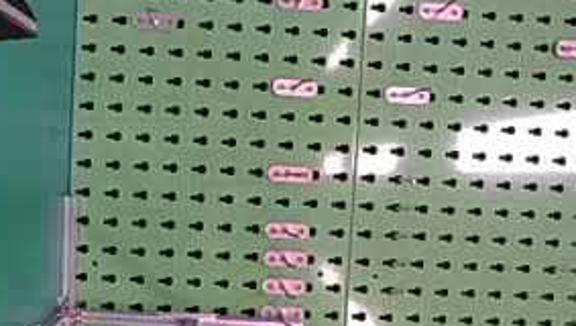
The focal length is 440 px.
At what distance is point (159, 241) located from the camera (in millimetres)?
742

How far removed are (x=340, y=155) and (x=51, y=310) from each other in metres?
0.554

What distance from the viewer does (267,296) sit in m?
0.765

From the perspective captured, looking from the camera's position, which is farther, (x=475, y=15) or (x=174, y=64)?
(x=475, y=15)

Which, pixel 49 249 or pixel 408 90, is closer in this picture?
pixel 49 249

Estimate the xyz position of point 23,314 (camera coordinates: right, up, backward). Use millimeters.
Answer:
(-373, -214, -570)

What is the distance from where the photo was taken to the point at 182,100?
754 mm

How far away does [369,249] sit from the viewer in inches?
31.16

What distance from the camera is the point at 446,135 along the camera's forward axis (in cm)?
81.4

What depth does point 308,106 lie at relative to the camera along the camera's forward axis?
0.783m

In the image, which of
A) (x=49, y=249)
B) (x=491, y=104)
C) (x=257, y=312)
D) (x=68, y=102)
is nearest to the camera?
(x=49, y=249)

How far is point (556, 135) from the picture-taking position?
84.7 centimetres

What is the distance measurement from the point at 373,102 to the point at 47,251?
0.598 meters

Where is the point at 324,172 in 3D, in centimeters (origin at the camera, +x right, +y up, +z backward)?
(6.2, -1.7, -78.4)

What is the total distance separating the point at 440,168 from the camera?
2.662 feet

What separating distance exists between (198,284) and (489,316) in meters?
0.532

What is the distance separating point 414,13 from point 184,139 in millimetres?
458

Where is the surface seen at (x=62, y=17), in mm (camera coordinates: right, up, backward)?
(-358, 231, -677)

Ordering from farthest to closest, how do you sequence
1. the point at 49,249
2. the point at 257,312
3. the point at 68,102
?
the point at 257,312, the point at 68,102, the point at 49,249

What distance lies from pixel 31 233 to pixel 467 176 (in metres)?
0.726

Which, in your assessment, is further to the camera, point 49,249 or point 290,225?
point 290,225

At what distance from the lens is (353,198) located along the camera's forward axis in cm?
78.9

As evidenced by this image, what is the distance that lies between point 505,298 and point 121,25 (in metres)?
0.838
